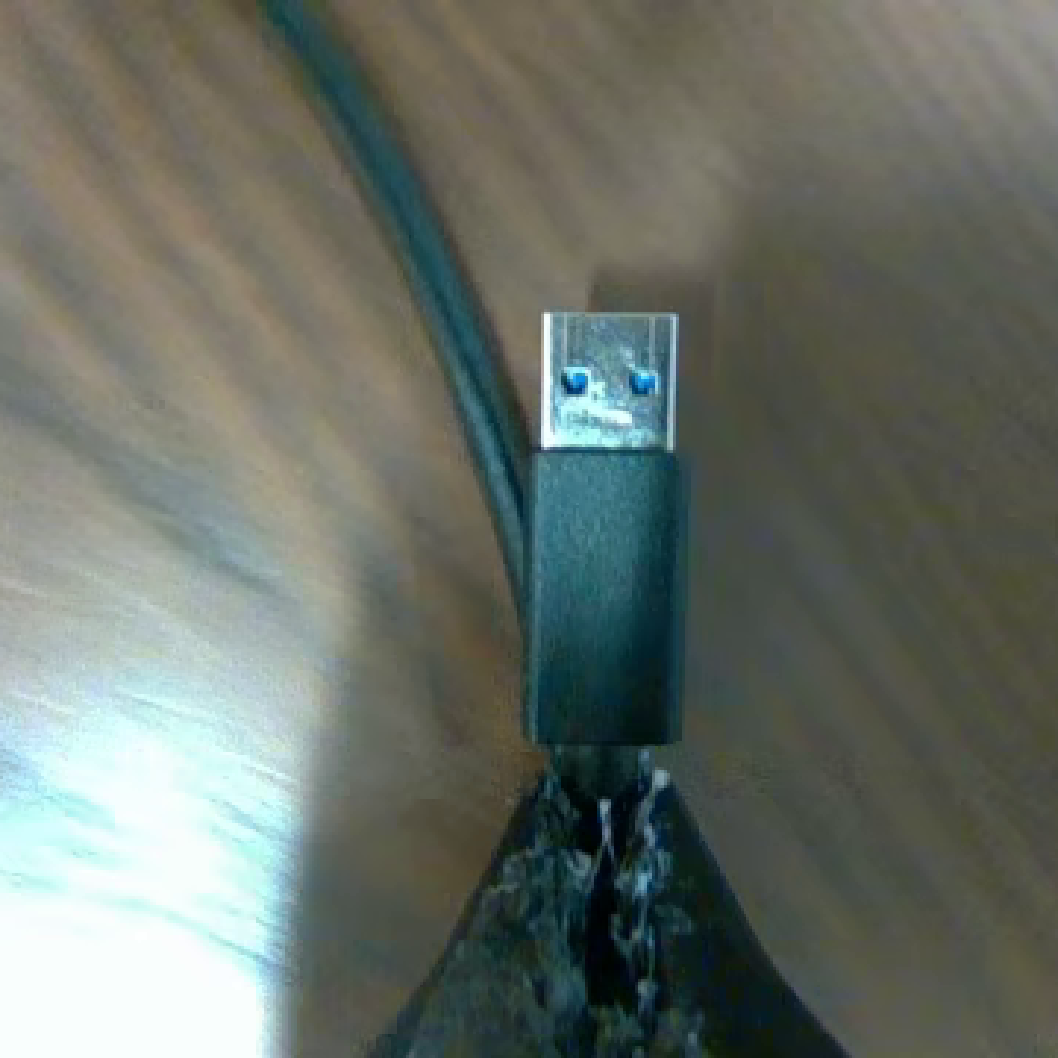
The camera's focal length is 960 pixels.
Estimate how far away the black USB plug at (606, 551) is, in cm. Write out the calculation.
Real size ≈ 4.0 cm
Edge pixels: (606, 315), (606, 745)
Size in the image = 745 − 315 = 430 px
Depth = focal length × real size / size in the image = 960 × 4.0 / 430 = 8.9 cm
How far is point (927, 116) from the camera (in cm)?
10.9
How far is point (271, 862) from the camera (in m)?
0.096
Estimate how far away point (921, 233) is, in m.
0.109
